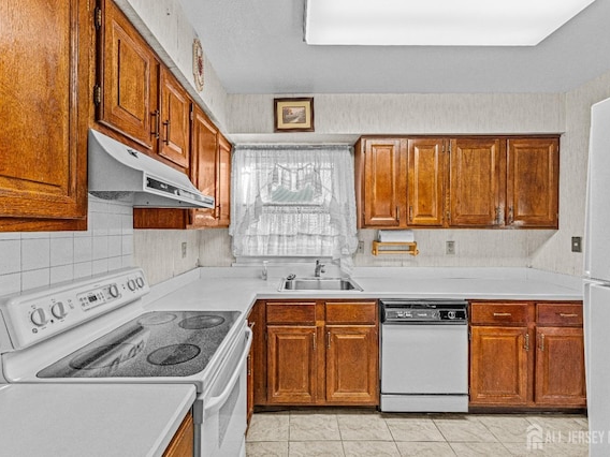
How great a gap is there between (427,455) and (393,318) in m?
0.84

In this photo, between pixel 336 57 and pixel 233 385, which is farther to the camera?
pixel 336 57

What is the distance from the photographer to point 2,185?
2.54 ft

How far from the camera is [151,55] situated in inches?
64.3

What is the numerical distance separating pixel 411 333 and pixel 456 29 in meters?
1.89

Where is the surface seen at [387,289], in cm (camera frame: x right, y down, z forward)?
(61, 45, 299)

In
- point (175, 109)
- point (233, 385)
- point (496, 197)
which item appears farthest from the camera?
point (496, 197)

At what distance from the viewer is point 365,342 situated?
285 centimetres

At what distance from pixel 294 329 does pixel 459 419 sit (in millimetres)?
1282

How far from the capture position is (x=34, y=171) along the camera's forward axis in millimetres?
880

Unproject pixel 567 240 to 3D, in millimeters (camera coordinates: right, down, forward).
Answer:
(2032, 96, 3156)

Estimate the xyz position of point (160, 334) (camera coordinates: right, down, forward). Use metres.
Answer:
(-0.61, 0.44, 1.67)

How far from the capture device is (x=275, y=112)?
128 inches

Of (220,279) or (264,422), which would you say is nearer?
(264,422)

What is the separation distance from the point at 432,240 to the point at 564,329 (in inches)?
45.5

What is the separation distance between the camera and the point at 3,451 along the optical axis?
808mm

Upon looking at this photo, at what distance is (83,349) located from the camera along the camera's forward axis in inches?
57.3

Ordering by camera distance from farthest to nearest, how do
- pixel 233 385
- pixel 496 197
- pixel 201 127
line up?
1. pixel 496 197
2. pixel 201 127
3. pixel 233 385

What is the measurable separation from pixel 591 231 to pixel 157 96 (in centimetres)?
167

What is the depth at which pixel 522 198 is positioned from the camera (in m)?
3.22

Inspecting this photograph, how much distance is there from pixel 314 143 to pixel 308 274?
1139 mm

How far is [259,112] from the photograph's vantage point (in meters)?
3.28
